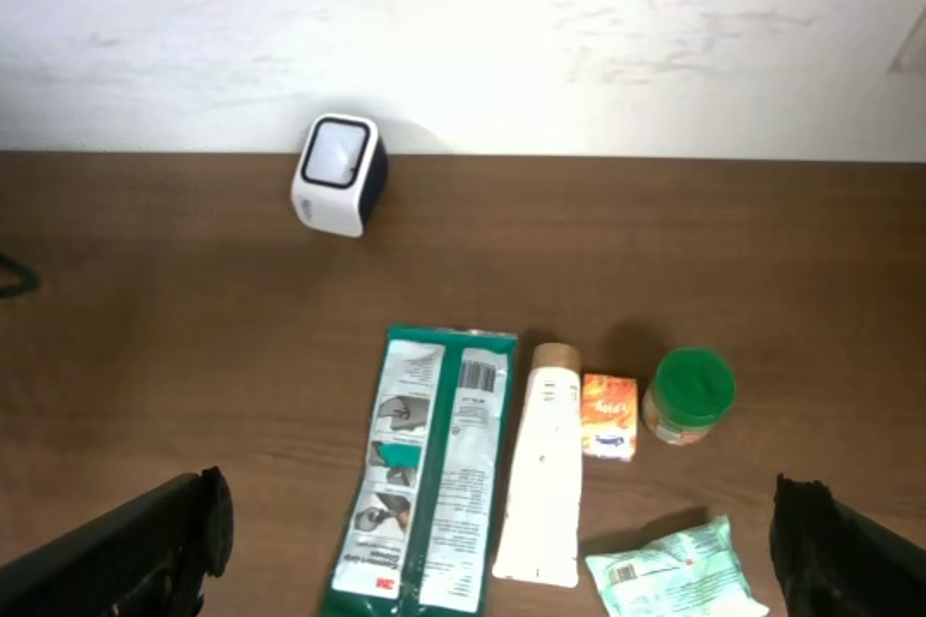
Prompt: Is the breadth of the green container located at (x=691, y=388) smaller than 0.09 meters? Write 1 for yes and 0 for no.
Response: 1

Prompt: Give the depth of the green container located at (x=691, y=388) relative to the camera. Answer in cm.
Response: 47.2

